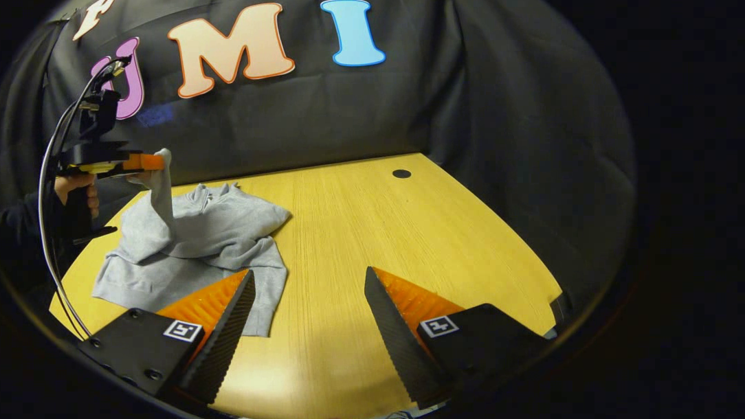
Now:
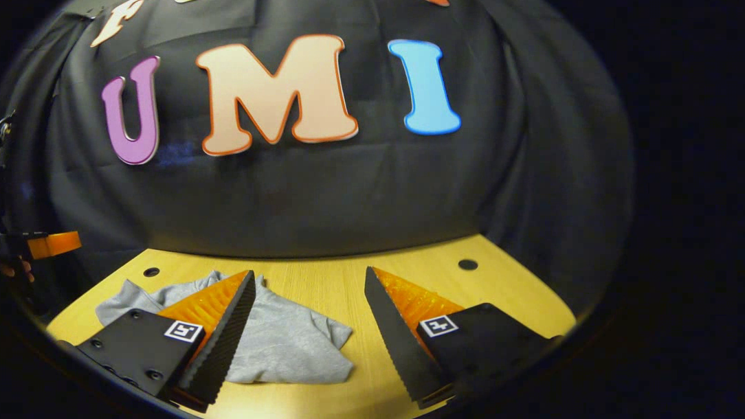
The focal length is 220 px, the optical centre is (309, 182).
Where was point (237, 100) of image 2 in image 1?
[201, 57]
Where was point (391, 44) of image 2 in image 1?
[323, 3]
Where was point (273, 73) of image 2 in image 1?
[226, 35]
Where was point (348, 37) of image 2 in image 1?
[287, 2]
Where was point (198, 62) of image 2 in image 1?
[169, 35]
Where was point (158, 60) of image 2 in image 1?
[138, 39]
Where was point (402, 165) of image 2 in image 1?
[332, 91]
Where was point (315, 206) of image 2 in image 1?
[267, 126]
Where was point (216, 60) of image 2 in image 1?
[183, 32]
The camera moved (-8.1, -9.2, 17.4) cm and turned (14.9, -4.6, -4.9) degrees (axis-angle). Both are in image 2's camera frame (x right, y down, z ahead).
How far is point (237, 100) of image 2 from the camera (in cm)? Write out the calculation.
Same point in image 1: (201, 57)
Lens distortion: too large to triangulate
Depth ≈ 45.0 cm
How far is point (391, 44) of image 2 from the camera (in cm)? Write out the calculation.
Same point in image 1: (323, 3)
Lens distortion: too large to triangulate
Depth ≈ 44.8 cm
